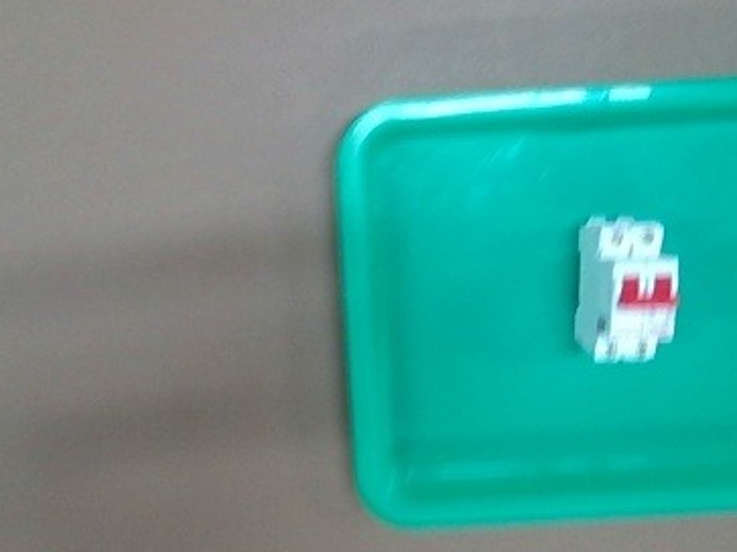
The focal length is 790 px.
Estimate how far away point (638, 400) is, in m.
0.508
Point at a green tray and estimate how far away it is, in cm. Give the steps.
Pixel: (441, 449)
Endpoints: (623, 85), (649, 515)
Span in the image = √((649 - 623)² + (515 - 85)²) = 431 px
Physical span ≈ 26.5 cm
Distance = focal length · physical span / span in the image = 790 · 26.5 / 431 = 48.6 cm
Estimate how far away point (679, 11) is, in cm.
45.5
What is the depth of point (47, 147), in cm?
47.8
